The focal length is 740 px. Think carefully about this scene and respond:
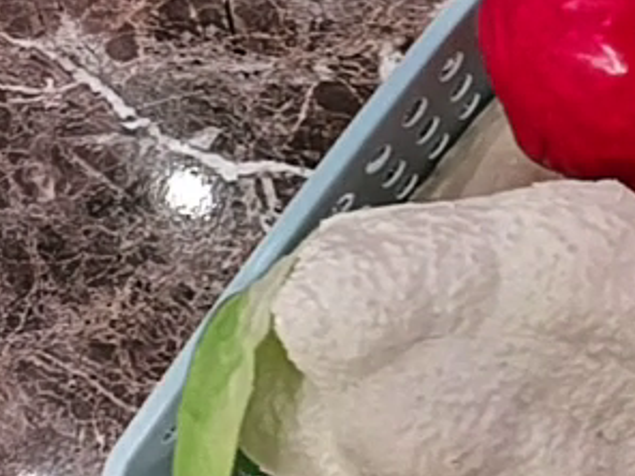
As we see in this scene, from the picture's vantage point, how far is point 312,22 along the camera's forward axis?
269 millimetres

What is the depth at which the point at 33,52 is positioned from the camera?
0.308 m

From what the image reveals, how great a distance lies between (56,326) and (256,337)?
0.178 metres

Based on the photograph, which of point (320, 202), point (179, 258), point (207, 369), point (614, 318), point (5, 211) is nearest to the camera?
point (614, 318)

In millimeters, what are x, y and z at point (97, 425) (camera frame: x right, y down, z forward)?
(-88, 74, 277)

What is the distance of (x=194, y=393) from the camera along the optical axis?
0.485 ft

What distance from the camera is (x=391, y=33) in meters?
0.259

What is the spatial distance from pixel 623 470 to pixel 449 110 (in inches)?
4.06

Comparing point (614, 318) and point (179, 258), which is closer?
point (614, 318)

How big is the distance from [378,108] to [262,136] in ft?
0.346

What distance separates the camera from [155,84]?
0.286 metres

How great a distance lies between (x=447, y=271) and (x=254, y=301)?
0.040 m

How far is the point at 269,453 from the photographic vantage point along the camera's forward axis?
0.143 m

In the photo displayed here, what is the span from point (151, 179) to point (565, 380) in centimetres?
20.1

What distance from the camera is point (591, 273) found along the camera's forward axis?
117mm

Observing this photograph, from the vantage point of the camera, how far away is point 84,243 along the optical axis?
28.7 cm

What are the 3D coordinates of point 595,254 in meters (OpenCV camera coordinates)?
(0.047, 0.003, 0.118)

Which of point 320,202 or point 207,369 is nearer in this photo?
point 207,369

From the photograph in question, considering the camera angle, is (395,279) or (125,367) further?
(125,367)

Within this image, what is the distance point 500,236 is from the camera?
12.6 centimetres

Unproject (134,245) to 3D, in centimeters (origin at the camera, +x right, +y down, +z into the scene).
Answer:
(-7.1, 0.3, 28.0)

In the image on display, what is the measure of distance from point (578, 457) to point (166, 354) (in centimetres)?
18.5

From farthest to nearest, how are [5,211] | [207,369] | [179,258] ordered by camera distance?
[5,211], [179,258], [207,369]
